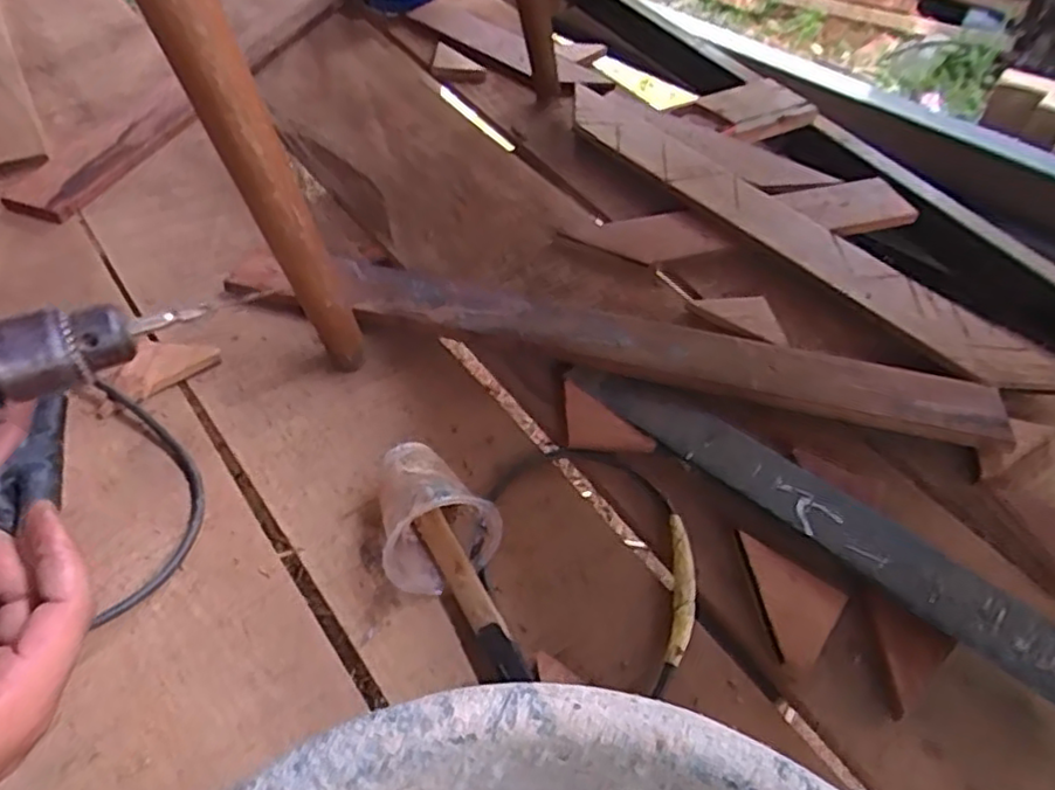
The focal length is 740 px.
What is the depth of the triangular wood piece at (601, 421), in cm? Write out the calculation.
Edge pixels: (563, 383), (654, 450)
Physical size ≈ 8.1 cm
Apparent size = √((654 - 563)² + (450 - 383)²) = 113 px
Depth = focal length × physical size / apparent size = 740 × 8.1 / 113 = 53.0 cm
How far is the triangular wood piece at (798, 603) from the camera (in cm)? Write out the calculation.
Edge pixels: (736, 532), (847, 599)
Physical size ≈ 8.2 cm
Apparent size = √((847 - 736)² + (599 - 532)²) = 130 px
Depth = focal length × physical size / apparent size = 740 × 8.2 / 130 = 46.7 cm
